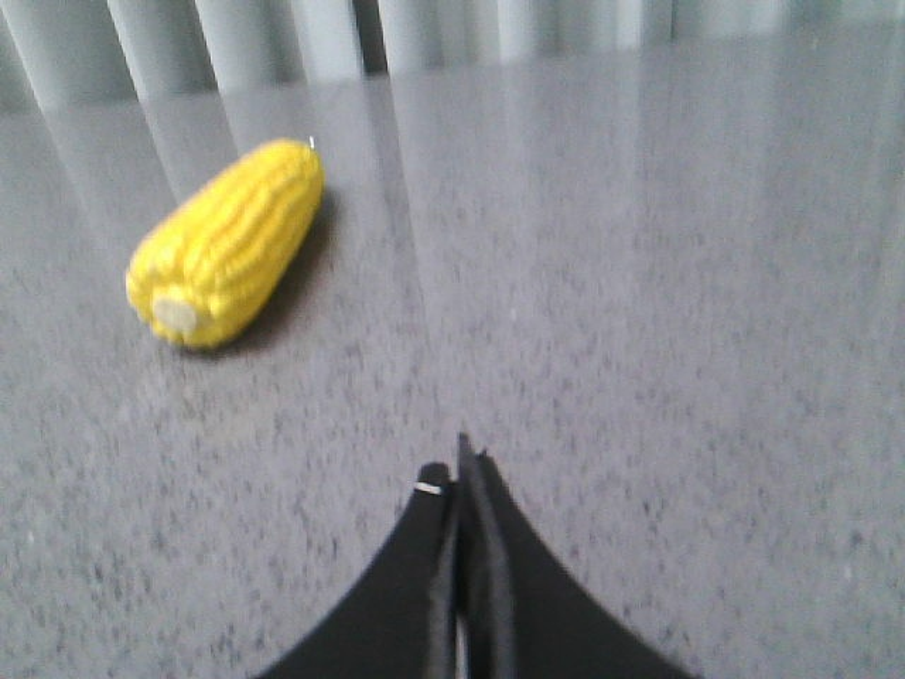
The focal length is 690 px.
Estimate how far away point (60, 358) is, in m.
0.29
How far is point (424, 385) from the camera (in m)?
0.25
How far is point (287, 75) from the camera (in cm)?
73.2
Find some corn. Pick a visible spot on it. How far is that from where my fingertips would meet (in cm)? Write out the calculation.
Where the fingertips would meet: pixel (465, 514), depth: about 11.7 cm
Corn: pixel (226, 244), depth: about 27.7 cm
Forward = object depth - fingertip depth = 27.7 - 11.7 = 16.0 cm
Right of the fingertips: about -9.1 cm
Down from the fingertips: about -6.3 cm
Distance = sqrt(forward^2 + right^2 + down^2) = sqrt(16.0^2 + (-9.1)^2 + (-6.3)^2) = 19.5 cm
